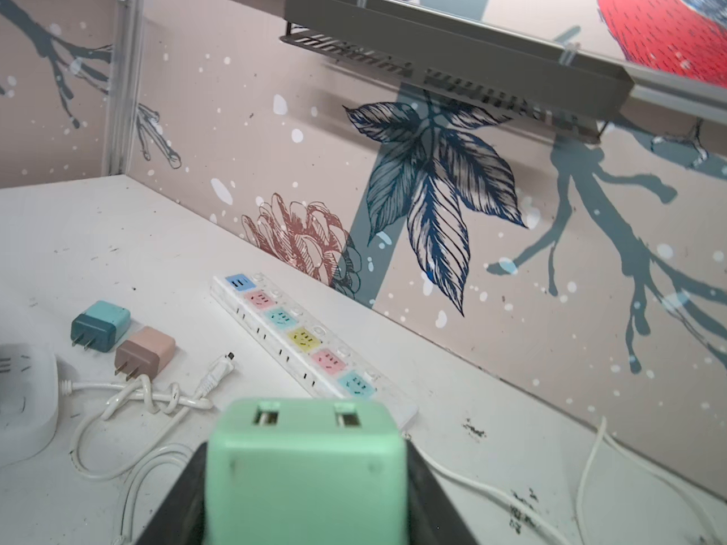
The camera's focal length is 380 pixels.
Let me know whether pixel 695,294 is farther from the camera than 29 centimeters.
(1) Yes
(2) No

(1) Yes

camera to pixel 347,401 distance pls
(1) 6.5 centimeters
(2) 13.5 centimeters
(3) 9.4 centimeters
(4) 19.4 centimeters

(3) 9.4 centimeters

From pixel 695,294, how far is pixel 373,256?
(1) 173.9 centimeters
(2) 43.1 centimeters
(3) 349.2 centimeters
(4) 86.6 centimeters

(2) 43.1 centimeters

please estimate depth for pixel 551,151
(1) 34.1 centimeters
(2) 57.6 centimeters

(2) 57.6 centimeters

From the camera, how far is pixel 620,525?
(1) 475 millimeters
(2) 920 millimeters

(1) 475 millimeters

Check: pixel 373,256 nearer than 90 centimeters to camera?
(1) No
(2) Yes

(2) Yes

